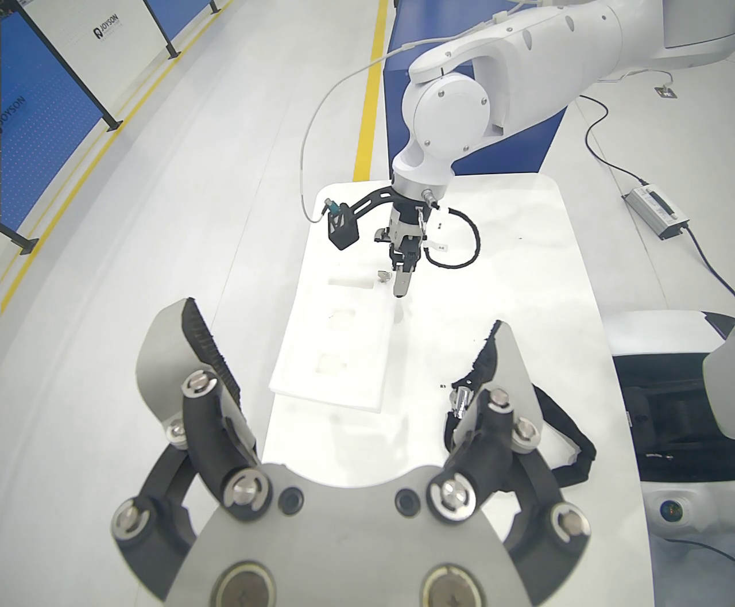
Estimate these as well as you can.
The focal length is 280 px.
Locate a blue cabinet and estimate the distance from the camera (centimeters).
[518, 143], 65 cm
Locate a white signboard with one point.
[110, 34]
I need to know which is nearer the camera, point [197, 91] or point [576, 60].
Point [576, 60].
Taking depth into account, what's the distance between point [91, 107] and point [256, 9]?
Around 269 cm.
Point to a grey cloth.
Not found.
